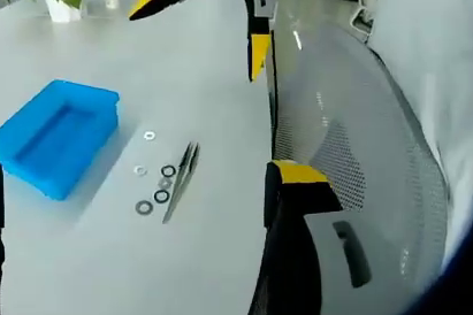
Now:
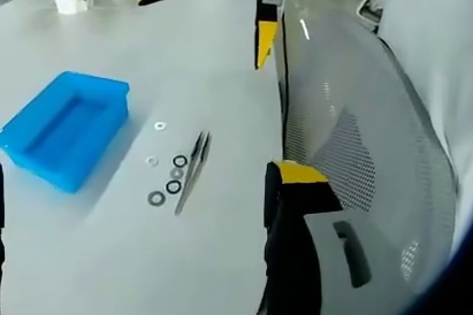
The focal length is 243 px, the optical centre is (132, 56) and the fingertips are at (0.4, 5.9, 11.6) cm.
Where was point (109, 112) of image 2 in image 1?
[99, 120]
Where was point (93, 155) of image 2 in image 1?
[83, 163]
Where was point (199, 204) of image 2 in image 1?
[187, 213]
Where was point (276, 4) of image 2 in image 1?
[268, 16]
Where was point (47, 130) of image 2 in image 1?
[38, 137]
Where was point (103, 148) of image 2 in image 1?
[92, 157]
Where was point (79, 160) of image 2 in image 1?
[69, 167]
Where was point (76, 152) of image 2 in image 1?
[66, 159]
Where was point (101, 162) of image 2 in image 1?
[90, 170]
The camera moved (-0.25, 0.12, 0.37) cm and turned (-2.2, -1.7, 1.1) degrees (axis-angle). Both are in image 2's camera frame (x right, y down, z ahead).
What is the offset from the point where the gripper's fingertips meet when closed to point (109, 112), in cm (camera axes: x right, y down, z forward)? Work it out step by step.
Match in image 1: (99, 120)
Lens distortion: small
Corrected for the turn = (99, 120) rotated by (2.2, 1.7, -1.1) degrees = (108, 110)
Disparity in y = 110 − 112 = -2 px, too small to triangulate
Depth by eye ≈ 30.0 cm
Right of the camera = (x − centre x) × depth ÷ focal length = (109 − 132) × 30.0 ÷ 243 = -2.8 cm
Down from the camera = (y − centre y) × depth ÷ focal length = (112 − 56) × 30.0 ÷ 243 = 6.9 cm
From the fingertips = (right, down, depth) − fingertips = (-2.8, 6.9, 30.0) − (0.4, 5.9, 11.6) = (-3.2, 1.0, 18.4) cm
If I closed now, would that point be between the fingertips? no
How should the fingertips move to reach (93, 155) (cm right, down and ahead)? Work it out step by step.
Match in image 1: (83, 163)
Lens distortion: too large to triangulate
Depth by eye ≈ 27.4 cm
Right of the camera ≈ -4.7 cm
Down from the camera ≈ 12.0 cm
From the fingertips = (right, down, depth) − fingertips = (-4.7, 12.0, 27.4) − (0.4, 5.9, 11.6) = (-5.1, 6.1, 15.8) cm
If I closed now, would that point be between the fingertips? no
